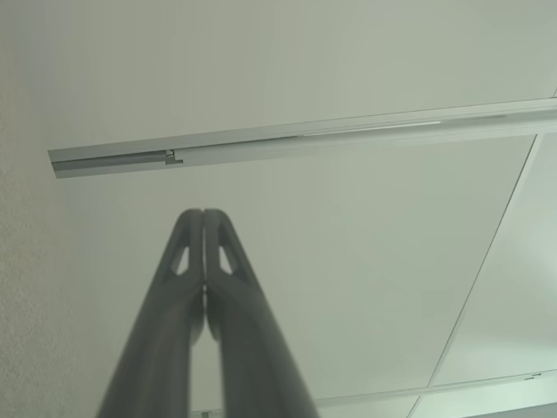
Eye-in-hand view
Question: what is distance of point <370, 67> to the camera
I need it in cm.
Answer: 76 centimetres from the camera.

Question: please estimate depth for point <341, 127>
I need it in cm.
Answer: 82 centimetres from the camera.

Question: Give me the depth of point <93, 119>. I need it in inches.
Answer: About 26 inches.

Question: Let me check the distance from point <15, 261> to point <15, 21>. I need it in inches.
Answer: About 18 inches.

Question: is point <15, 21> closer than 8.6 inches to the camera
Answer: Nope.

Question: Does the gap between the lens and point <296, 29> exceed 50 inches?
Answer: Nope.

